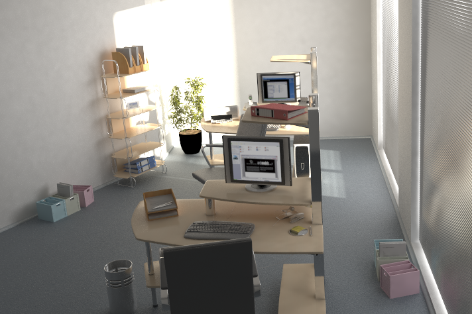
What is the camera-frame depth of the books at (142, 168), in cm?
747.1
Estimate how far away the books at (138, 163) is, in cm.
746.2
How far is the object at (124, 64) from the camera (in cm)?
710.0
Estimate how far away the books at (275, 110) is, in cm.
424.3
